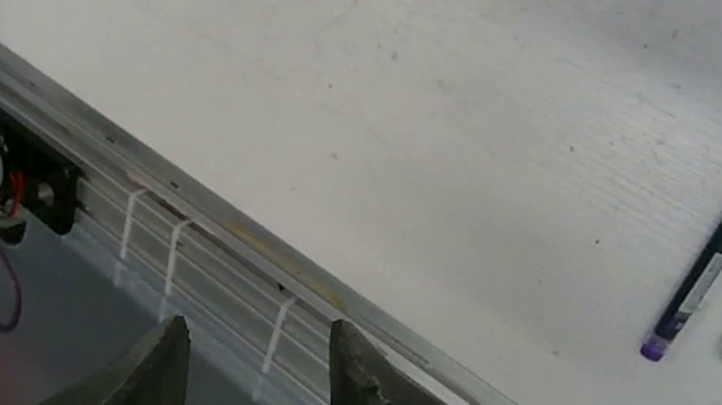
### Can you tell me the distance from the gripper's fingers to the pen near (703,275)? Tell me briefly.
About 21.3 cm from the pen near (703,275).

